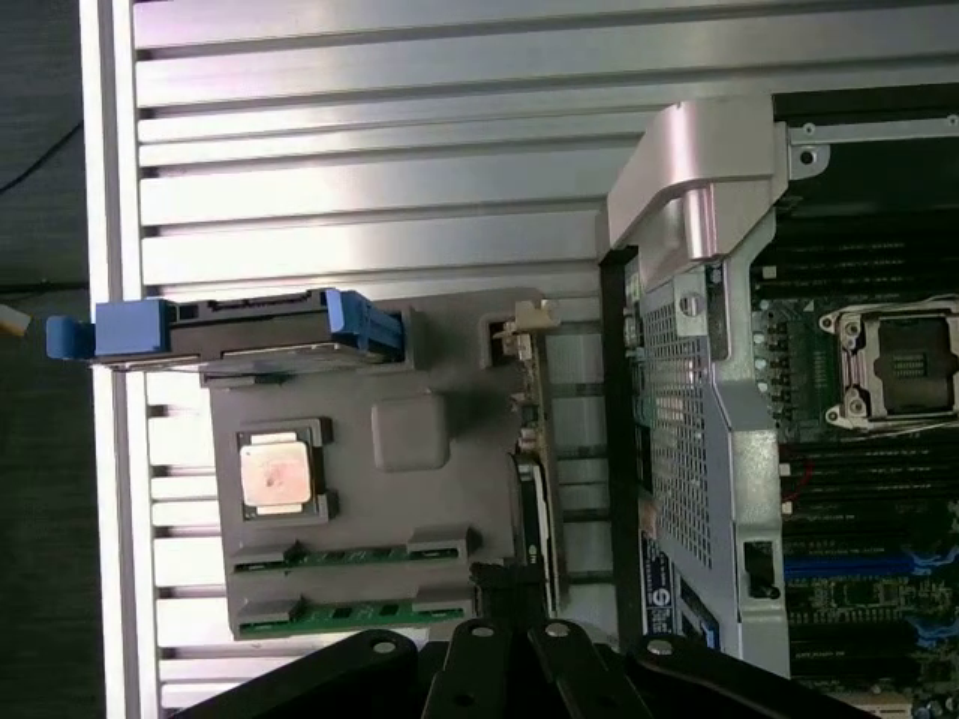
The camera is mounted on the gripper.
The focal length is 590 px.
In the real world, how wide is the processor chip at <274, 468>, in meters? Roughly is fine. 0.04 m
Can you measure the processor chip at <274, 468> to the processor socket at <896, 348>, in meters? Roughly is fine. 0.38 m
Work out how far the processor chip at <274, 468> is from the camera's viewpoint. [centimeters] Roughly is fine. 36 cm
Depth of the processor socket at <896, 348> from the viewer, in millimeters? 348 mm
